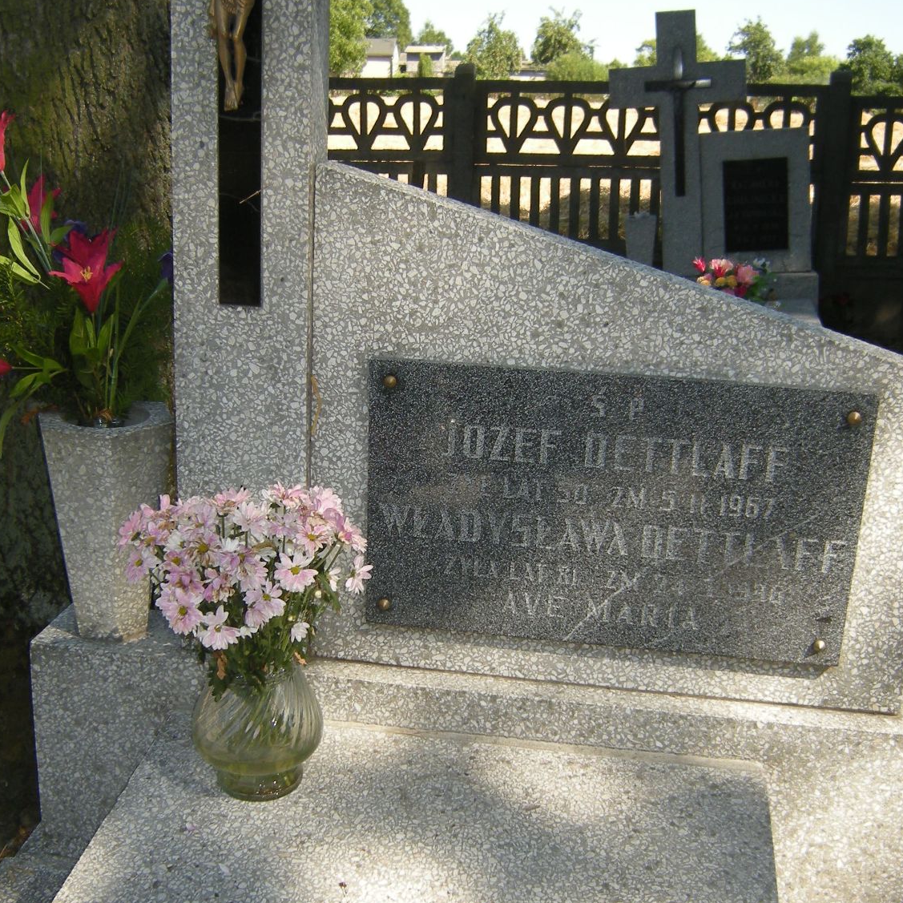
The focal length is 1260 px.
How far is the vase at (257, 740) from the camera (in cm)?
139.2
